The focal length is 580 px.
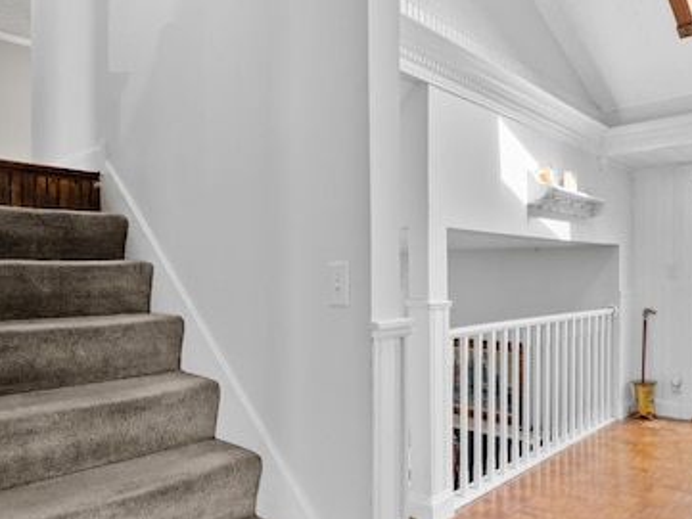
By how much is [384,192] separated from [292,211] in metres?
0.34

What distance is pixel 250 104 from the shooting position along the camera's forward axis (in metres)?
1.96

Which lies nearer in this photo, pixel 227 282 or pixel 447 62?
pixel 227 282

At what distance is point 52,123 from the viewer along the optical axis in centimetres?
334

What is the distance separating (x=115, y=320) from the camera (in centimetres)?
211

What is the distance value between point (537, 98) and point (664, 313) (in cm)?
237

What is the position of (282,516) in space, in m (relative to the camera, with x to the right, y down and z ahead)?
(-0.18, 0.77, 1.78)

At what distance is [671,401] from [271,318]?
4.06 m

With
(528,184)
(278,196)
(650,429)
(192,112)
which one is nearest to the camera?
(278,196)

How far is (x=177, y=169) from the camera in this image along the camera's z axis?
232 centimetres

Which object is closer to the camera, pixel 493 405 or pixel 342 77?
pixel 342 77

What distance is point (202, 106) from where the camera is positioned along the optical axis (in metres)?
2.19

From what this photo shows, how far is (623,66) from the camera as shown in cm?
407

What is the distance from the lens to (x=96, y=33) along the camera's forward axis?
3.00 m

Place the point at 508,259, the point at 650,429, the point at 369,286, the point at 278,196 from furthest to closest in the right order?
the point at 508,259
the point at 650,429
the point at 278,196
the point at 369,286

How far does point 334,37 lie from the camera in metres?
1.66

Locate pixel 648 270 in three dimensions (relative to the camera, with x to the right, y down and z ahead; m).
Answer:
(2.58, 0.10, 4.71)

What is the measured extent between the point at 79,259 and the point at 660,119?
3843 millimetres

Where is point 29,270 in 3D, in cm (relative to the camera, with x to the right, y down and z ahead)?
(-104, 4, 209)

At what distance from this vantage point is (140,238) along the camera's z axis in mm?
2511

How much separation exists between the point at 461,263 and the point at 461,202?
2325mm

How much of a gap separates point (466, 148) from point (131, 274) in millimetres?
1745
